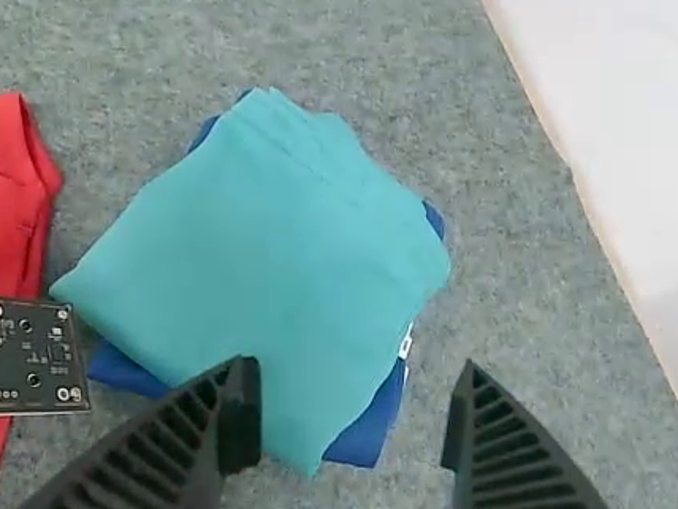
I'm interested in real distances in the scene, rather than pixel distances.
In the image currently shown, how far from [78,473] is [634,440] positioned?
443mm

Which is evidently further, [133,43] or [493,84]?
[493,84]

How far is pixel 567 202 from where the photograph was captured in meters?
0.536

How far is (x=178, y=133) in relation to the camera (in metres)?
0.412

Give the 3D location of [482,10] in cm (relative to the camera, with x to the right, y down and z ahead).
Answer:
(11.7, -19.9, 59.2)

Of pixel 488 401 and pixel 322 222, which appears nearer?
pixel 488 401

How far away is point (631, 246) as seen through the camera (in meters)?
0.526

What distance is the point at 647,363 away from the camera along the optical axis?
0.500 meters

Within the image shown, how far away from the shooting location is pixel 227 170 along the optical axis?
1.130 feet

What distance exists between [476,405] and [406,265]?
0.806 feet

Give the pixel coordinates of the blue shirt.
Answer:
(363, 427)

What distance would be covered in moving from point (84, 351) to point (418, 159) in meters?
0.257

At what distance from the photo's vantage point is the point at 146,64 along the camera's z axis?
0.424 metres

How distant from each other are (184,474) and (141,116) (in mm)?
339

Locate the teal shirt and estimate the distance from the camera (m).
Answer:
(263,262), 0.331 m

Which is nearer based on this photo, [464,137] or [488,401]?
[488,401]

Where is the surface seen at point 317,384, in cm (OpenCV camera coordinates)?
(-0.9, 5.7, 31.2)

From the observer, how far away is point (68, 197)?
36.6cm

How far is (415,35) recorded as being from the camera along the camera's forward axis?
543mm
